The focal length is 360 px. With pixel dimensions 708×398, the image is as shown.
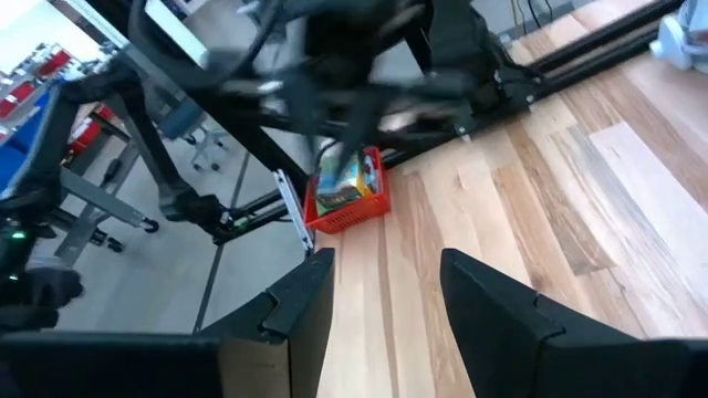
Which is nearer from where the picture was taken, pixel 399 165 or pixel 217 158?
pixel 399 165

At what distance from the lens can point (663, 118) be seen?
1.422 ft

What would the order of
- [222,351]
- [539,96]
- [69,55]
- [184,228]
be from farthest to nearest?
[69,55]
[184,228]
[539,96]
[222,351]

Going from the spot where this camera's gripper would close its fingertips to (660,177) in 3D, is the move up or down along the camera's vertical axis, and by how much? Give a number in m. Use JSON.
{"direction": "up", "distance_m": 0.045}

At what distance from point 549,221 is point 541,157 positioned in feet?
0.34

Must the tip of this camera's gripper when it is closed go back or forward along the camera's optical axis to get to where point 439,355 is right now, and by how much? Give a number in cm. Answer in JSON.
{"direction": "forward", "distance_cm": 30.8}

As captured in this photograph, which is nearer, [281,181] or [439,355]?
[439,355]

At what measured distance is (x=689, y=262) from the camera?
34.0 cm

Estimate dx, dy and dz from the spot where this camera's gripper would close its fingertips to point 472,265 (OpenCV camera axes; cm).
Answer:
(1.9, -0.2, -1.9)

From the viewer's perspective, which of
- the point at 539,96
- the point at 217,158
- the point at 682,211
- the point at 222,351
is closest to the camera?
the point at 222,351

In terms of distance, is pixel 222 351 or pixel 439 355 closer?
pixel 222 351

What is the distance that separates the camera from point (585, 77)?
53.1 cm

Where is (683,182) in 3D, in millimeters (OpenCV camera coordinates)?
(352, -19, 382)

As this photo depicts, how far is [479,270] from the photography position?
0.285 feet

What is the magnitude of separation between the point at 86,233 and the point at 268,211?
320.5 centimetres

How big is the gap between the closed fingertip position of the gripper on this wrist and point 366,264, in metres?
0.46

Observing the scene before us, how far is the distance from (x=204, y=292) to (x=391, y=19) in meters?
2.38

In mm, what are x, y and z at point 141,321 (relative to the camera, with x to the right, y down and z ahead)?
(-1489, 841, 2499)

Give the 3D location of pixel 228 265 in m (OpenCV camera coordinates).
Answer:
(-0.811, 0.420, 2.322)

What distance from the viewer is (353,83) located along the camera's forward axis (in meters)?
0.26

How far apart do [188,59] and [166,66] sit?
0.03 m

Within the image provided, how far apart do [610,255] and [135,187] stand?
4035 millimetres

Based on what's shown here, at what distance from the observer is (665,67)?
47.2cm

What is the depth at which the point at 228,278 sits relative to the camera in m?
2.24

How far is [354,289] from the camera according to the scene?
54.2cm

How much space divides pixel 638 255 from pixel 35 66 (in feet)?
20.87

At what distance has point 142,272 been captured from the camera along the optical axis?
2925mm
